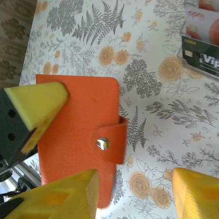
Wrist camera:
Q: Is the gripper going to be short of the card holder at <78, 114> even after moving 5 cm in the direction it points?
A: yep
Q: In this picture, the card holder at <78, 114> is left of the gripper or right? Tell me briefly.
A: Left, that's it.
